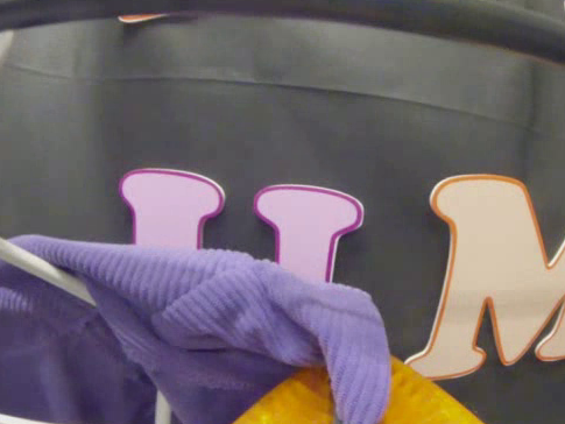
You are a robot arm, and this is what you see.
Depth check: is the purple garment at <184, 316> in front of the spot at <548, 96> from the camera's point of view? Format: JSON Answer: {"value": true}
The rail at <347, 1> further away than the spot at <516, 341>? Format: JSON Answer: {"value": false}
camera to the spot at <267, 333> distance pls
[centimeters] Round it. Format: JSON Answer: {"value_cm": 12}
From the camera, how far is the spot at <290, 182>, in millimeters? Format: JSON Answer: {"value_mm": 417}
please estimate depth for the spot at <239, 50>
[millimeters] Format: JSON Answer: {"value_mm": 428}
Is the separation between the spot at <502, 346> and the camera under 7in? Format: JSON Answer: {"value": false}
